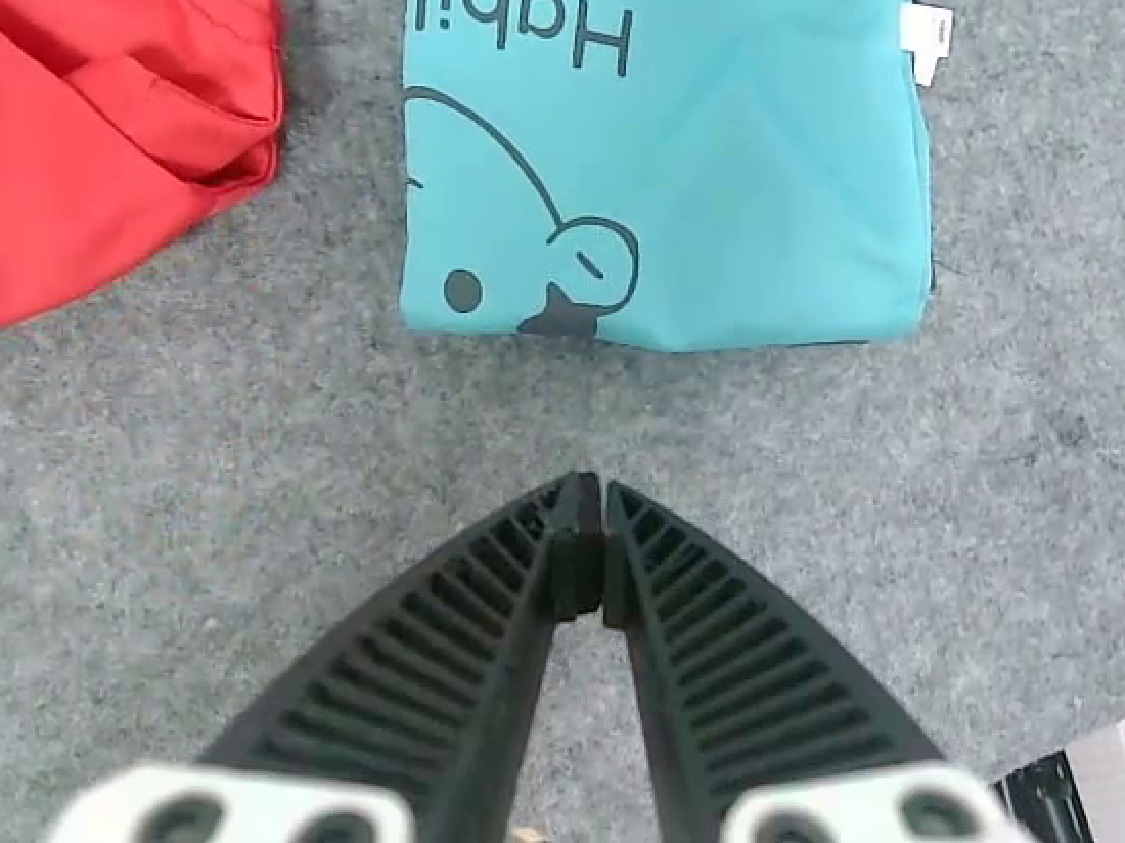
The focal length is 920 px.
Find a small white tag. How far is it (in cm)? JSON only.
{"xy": [923, 25], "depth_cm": 26.2}
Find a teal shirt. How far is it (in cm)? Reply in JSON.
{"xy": [665, 111], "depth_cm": 26.3}
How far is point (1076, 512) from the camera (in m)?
0.326
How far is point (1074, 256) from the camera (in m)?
0.331
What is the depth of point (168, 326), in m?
0.256
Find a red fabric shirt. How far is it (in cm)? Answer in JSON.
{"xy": [138, 107], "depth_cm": 22.8}
